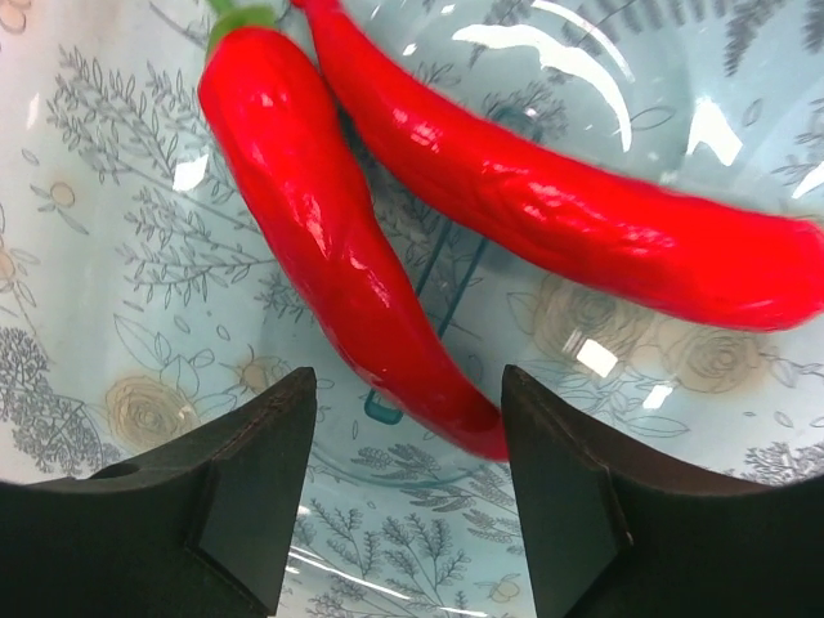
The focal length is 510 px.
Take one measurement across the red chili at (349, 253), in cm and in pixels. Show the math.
Real size ≈ 2.6 cm
Endpoints: (294, 283), (383, 236)
Size in the image = √((383 − 294)² + (283 − 236)²) = 101 px
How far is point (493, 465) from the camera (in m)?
0.186
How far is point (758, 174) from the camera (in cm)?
13.8
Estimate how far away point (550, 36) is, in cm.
13.2
